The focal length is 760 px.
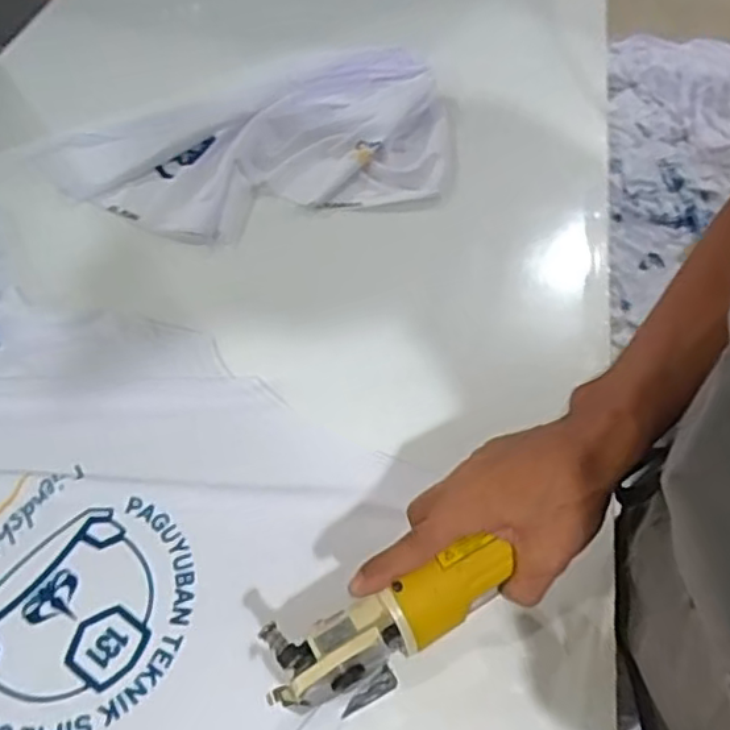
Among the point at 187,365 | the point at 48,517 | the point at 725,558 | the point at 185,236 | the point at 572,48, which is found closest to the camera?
the point at 725,558

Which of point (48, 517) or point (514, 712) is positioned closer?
point (514, 712)

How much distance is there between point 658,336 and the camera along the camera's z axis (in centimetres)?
45.1

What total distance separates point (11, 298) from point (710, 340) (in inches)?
22.38

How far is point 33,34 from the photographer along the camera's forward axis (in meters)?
0.987

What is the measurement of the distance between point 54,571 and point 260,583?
0.148 m

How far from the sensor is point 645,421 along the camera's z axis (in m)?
0.438

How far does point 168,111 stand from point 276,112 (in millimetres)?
152

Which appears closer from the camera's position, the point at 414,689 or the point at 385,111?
the point at 414,689

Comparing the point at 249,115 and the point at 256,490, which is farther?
the point at 249,115

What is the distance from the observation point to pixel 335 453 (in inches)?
24.24

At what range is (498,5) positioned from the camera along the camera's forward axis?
119.8 cm

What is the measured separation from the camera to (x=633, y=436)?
43.8 centimetres

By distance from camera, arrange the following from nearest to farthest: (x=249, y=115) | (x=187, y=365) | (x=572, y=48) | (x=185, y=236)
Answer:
(x=187, y=365), (x=185, y=236), (x=249, y=115), (x=572, y=48)

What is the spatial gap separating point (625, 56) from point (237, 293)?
77.79 inches

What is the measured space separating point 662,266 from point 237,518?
1.539m

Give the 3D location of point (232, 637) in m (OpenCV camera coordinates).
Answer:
(-0.091, 0.185, 0.524)

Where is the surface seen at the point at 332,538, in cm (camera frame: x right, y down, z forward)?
(-2.4, 12.8, 56.9)

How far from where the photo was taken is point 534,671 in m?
0.518

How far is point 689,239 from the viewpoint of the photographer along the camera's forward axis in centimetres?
189.3

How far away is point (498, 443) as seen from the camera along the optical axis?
19.48 inches

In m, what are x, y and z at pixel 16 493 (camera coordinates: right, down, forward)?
(-0.265, 0.097, 0.577)

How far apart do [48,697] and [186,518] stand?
145 mm
